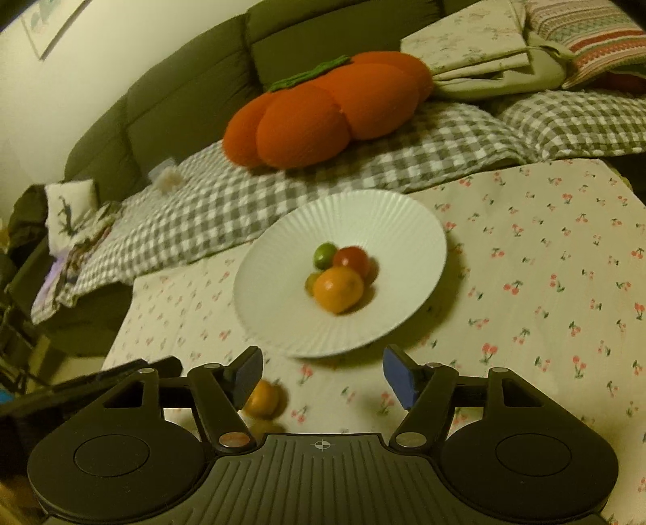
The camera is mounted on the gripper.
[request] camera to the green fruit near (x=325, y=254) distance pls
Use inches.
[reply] 12.1
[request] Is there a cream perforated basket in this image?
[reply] No.
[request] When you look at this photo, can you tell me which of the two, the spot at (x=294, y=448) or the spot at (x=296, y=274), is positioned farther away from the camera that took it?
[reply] spot at (x=296, y=274)
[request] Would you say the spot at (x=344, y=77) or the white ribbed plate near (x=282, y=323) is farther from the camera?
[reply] spot at (x=344, y=77)
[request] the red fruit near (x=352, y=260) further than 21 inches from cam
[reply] No.
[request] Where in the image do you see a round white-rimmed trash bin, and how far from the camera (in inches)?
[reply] Not in view.
